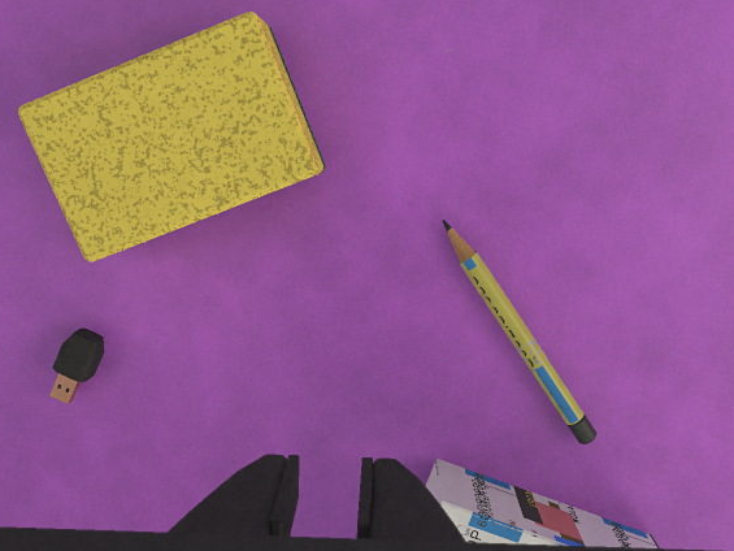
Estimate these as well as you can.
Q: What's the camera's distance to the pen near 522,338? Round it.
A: About 27cm from the camera.
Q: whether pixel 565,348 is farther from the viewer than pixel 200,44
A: yes
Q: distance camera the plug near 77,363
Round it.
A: Depth: 28cm.
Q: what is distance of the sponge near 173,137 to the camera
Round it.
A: I'd say 24cm.
